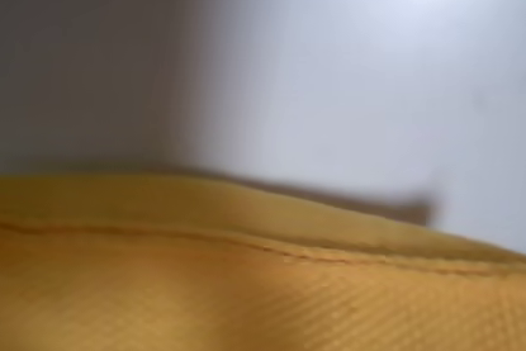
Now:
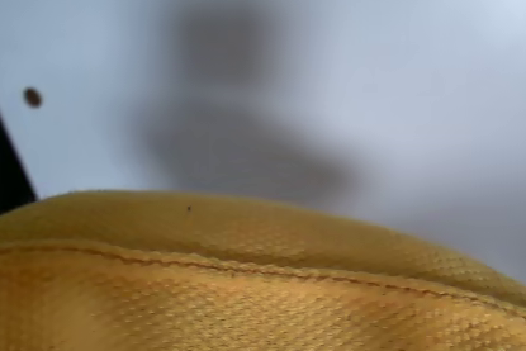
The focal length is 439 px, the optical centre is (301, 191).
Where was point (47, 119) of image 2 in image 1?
out of view
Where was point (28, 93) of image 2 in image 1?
out of view
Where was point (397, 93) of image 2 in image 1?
[372, 166]
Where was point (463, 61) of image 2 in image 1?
[473, 102]
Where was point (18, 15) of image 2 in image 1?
out of view
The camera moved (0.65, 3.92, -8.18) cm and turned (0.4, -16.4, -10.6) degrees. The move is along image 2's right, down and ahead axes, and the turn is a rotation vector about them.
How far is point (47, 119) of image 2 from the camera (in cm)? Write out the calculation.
Match in image 1: out of view, so can't triangulate
Depth ≈ 20.7 cm
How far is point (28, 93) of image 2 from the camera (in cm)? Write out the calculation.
Match in image 1: out of view, so can't triangulate
Depth ≈ 20.1 cm
